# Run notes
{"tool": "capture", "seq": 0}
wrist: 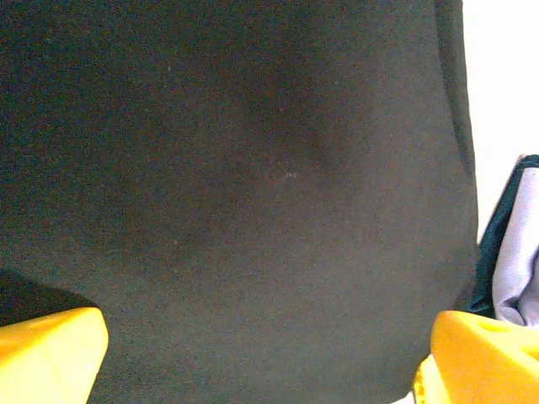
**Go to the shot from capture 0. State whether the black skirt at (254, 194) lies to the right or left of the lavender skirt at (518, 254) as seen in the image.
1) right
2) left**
2

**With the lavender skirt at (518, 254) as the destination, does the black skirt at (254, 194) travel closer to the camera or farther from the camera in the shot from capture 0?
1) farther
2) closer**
1

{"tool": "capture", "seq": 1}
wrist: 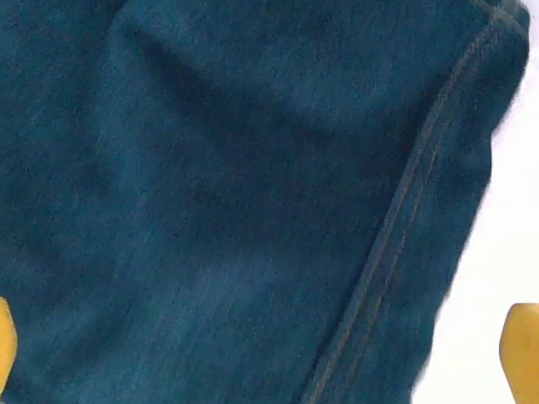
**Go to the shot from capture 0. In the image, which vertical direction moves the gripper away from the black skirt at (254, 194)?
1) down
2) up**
1

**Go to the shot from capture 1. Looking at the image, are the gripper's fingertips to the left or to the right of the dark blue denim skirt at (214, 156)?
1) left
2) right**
2

